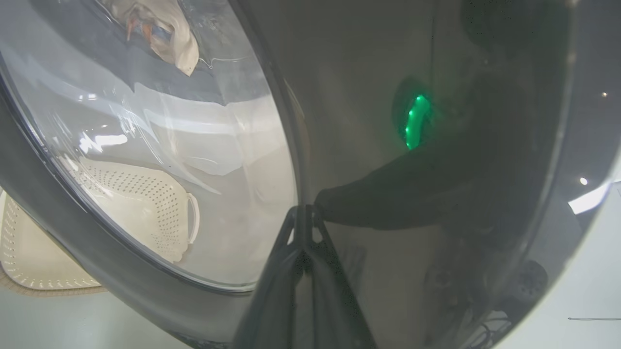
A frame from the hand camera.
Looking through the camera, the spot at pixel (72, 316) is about 40.6 cm away.
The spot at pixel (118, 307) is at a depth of 46.1 cm.
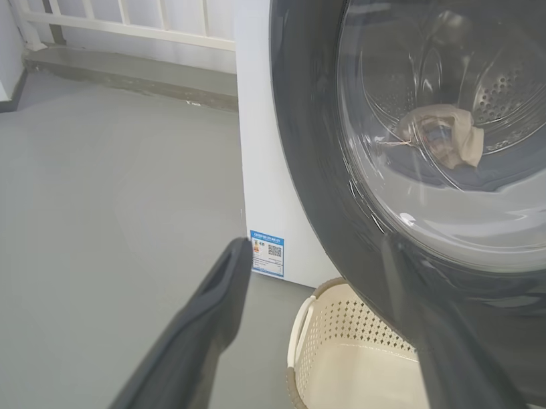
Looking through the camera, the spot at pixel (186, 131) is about 116.6 cm away.
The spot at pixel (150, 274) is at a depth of 70.7 cm.
